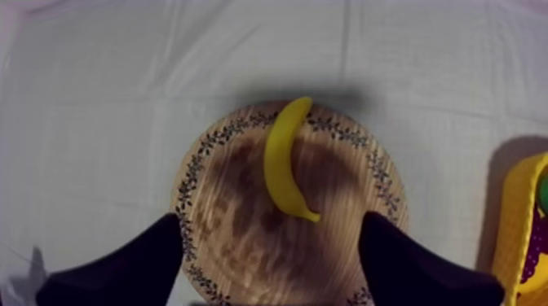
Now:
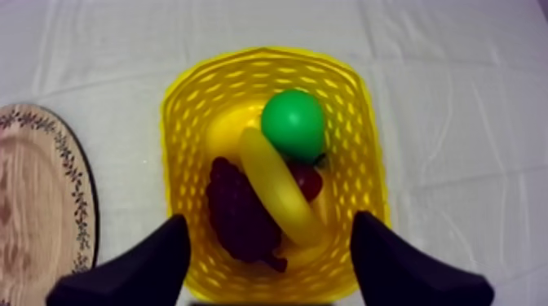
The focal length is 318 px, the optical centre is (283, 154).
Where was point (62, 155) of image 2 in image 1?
[376, 176]
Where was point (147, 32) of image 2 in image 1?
[459, 67]
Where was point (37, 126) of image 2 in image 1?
[341, 136]
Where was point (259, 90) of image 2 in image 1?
out of view
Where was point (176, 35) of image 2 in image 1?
[485, 80]
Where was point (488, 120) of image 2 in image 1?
out of view
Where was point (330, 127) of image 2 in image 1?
out of view
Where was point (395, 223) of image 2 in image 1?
out of view
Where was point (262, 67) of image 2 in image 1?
out of view
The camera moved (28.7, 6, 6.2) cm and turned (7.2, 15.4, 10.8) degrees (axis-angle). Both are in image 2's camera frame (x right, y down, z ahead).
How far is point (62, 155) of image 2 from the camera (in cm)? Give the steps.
In image 1: (376, 176)
Lens distortion: too large to triangulate
Depth: about 31.9 cm
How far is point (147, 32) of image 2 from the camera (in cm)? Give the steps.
In image 1: (459, 67)
Lens distortion: too large to triangulate
Depth: about 36.6 cm
